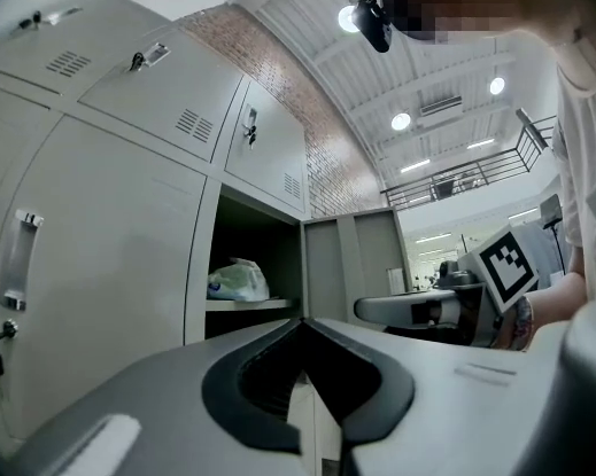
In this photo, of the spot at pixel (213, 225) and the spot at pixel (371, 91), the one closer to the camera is the spot at pixel (213, 225).
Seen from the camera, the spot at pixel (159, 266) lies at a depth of 0.191 m.
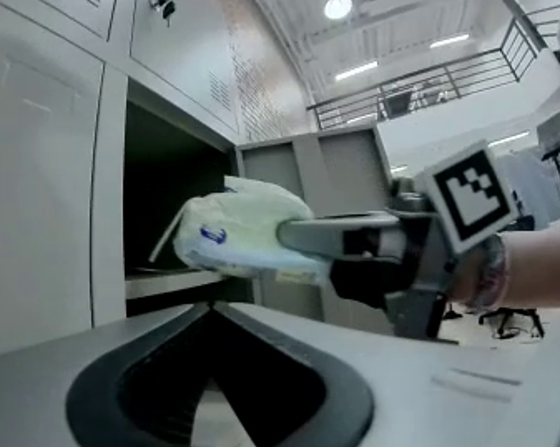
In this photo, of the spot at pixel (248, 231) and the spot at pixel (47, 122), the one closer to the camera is the spot at pixel (47, 122).
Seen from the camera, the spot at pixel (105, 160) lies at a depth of 0.166 m.
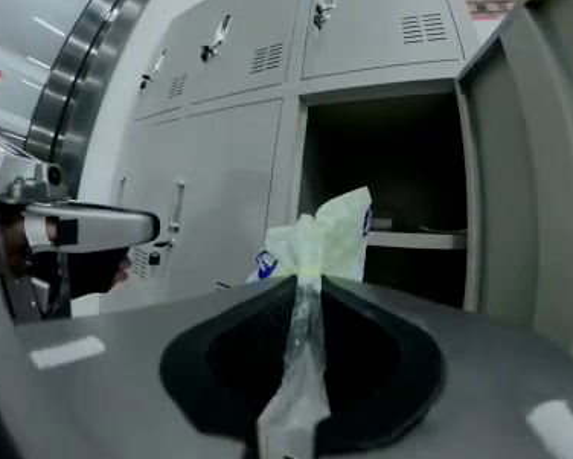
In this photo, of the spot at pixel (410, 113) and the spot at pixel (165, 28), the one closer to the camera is the spot at pixel (410, 113).
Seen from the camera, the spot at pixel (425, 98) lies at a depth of 0.267 m.
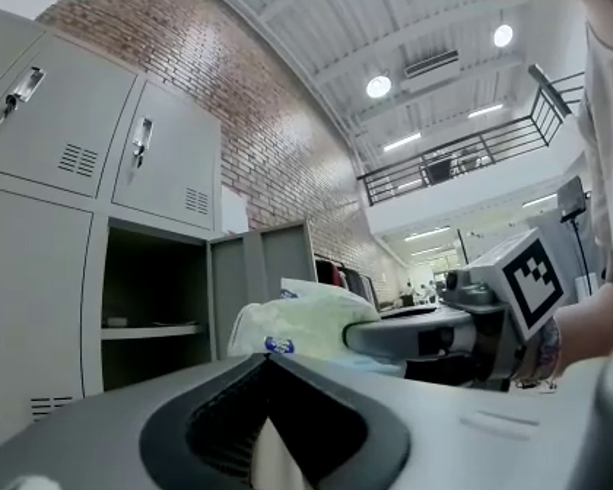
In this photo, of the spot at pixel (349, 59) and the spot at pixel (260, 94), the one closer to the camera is the spot at pixel (260, 94).
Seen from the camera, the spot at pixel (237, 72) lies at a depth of 1.776 m.
